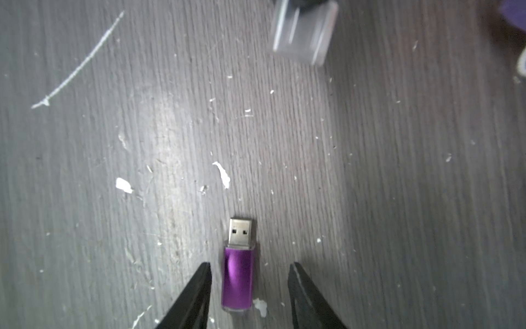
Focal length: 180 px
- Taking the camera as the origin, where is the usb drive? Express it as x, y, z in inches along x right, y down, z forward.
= [-0.3, 2.2, 3.9]
